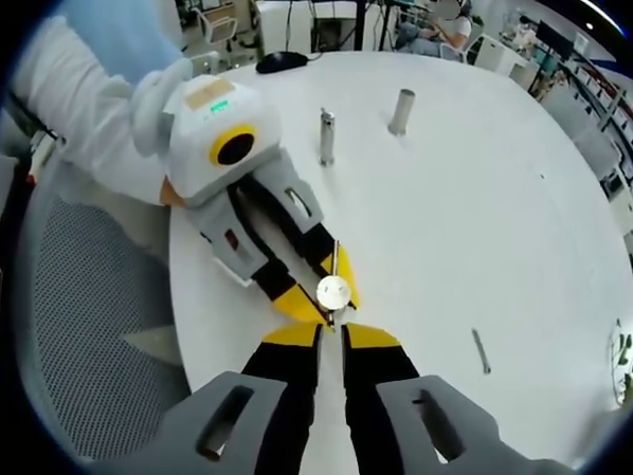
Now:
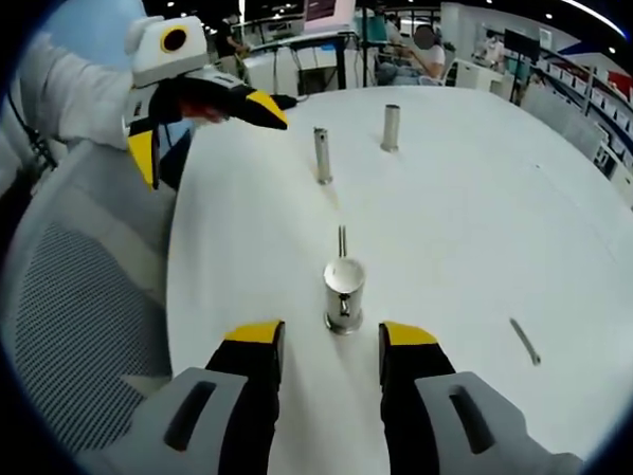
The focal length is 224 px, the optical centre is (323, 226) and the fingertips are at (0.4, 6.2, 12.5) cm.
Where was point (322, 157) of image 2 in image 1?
[326, 141]
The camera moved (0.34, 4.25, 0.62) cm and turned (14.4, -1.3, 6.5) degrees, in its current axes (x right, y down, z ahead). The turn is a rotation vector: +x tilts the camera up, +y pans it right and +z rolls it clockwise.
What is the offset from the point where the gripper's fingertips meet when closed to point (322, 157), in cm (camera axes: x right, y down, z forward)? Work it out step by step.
Match in image 1: (326, 141)
Lens distortion: small
Corrected for the turn = (326, 141) rotated by (-14.4, 1.3, -6.5) degrees = (325, 201)
Disparity in y = 201 − 157 = 44 px
Pixels from centre = 201 − 226 = -25 px
Depth = (focal length × move down − pixels from centre × move ahead) ÷ disparity = (224 × 4.25 − (-25) × 0.62) ÷ 44 = (952 − (-15.5)) ÷ 44 = 967.5 ÷ 44 = 22.0 cm
Right of the camera ≈ -0.1 cm
Down from the camera ≈ -7.0 cm
From the fingertips = (right, down, depth) − fingertips = (-0.1, -7.0, 22.0) − (0.4, 6.2, 12.5) = (-0.5, -13.2, 9.5) cm
Is that point where the fingertips would close? no
